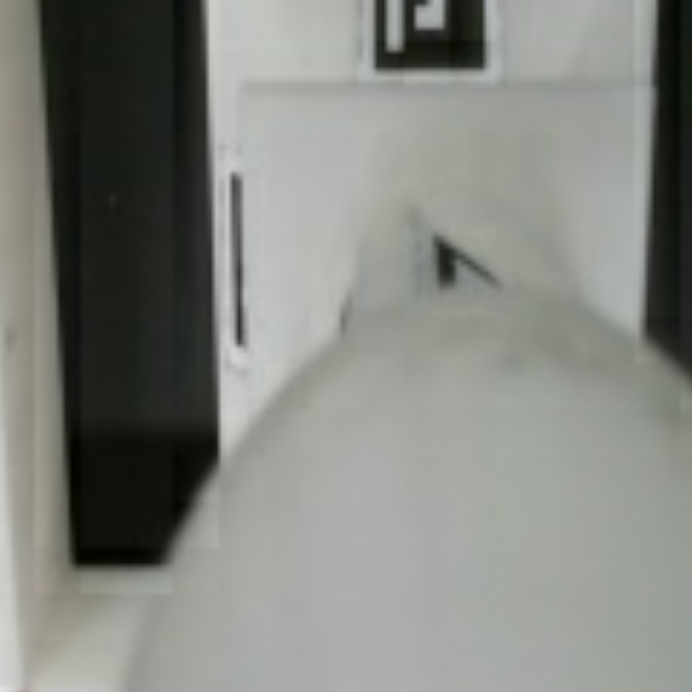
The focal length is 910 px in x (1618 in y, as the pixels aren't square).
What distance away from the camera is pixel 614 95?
0.12m

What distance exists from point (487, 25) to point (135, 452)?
0.09 meters

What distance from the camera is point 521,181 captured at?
123 millimetres

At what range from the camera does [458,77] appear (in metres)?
0.16

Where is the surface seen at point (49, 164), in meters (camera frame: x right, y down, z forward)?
(-0.061, -0.021, 0.187)

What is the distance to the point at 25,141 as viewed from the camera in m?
0.18

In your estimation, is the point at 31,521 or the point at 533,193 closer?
the point at 533,193

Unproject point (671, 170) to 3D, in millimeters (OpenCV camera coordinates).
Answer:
(66, -20, 184)

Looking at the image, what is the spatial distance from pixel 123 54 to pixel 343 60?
1.85 inches

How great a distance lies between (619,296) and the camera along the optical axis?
0.12 meters

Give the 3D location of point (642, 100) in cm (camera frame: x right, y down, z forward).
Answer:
(4.0, -1.8, 12.1)

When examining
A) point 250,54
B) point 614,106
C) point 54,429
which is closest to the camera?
point 614,106

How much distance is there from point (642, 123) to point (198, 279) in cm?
10.1

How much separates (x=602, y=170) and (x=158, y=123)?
0.10 meters

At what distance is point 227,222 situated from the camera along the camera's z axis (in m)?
0.19

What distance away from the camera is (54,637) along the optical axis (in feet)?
0.62

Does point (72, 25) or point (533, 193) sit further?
point (72, 25)

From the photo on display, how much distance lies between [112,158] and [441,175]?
89 millimetres

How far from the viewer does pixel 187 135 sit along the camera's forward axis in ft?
0.61

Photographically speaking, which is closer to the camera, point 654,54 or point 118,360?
point 654,54

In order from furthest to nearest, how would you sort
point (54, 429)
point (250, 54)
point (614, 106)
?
point (54, 429)
point (250, 54)
point (614, 106)

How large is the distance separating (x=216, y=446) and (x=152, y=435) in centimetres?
1.4

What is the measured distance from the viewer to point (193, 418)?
0.20 metres
